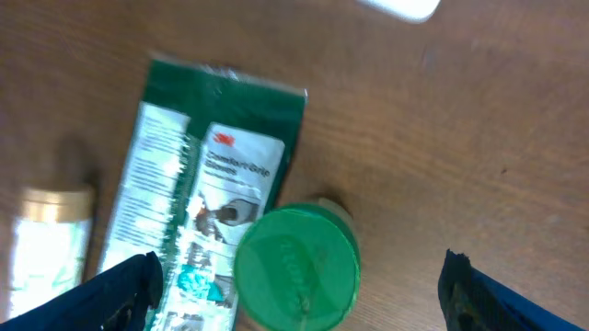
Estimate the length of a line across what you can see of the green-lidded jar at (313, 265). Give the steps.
True size ~ 6.5 cm
Edges: (236, 282), (359, 256)
Size in pixels = sqrt((359 - 236)**2 + (282 - 256)**2) = 126 px
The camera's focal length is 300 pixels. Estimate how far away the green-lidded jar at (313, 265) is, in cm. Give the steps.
Distance from the camera = focal length * true size / size in pixels = 300 * 6.5 / 126 = 15.5 cm
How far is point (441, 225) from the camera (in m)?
0.215
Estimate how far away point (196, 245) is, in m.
0.231
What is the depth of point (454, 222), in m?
0.213
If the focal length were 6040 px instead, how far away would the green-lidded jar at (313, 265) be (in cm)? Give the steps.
Distance from the camera = focal length * true size / size in pixels = 6040 * 6.5 / 126 = 311.6 cm
